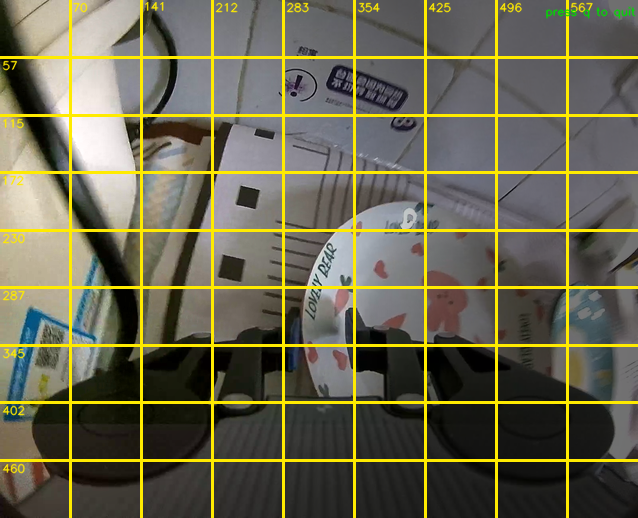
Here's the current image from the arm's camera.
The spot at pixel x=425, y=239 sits 21.3 cm from the camera.
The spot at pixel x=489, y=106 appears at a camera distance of 19.5 cm.
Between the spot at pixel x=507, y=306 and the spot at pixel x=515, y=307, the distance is 0.7 cm.
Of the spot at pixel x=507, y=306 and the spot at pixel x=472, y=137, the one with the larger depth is the spot at pixel x=472, y=137.
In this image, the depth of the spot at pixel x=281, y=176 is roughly 21.5 cm.
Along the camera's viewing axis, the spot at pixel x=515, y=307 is 19.3 cm out.
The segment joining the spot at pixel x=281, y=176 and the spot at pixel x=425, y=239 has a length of 11.8 cm.
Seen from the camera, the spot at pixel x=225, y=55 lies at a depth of 17.3 cm.
